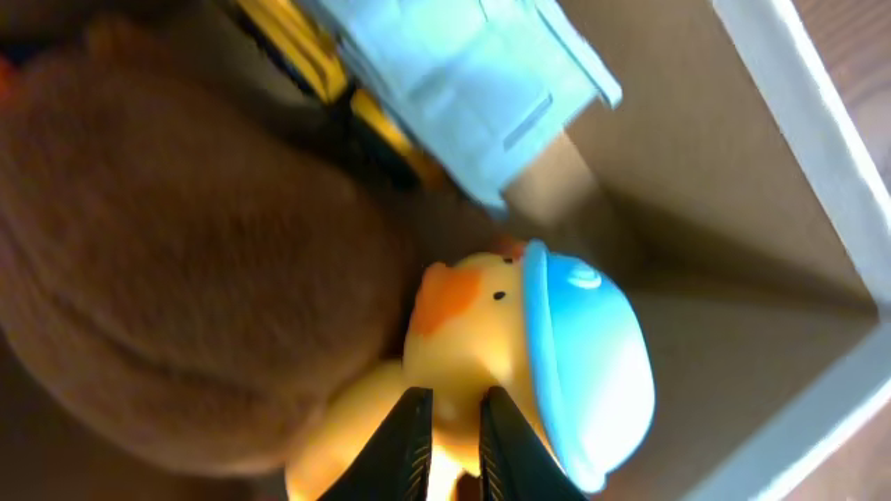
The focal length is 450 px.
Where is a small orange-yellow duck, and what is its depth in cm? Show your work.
Location: (524, 327)
Opposite edges: (462, 261), (472, 474)
Apparent size = sqrt((472 - 462)^2 + (474 - 261)^2) = 213 px
Physical size: about 4.8 cm
Distance from the camera = focal length * physical size / apparent size = 450 * 4.8 / 213 = 10.1 cm
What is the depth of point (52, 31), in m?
0.111
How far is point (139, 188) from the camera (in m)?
0.079
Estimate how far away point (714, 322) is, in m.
0.138
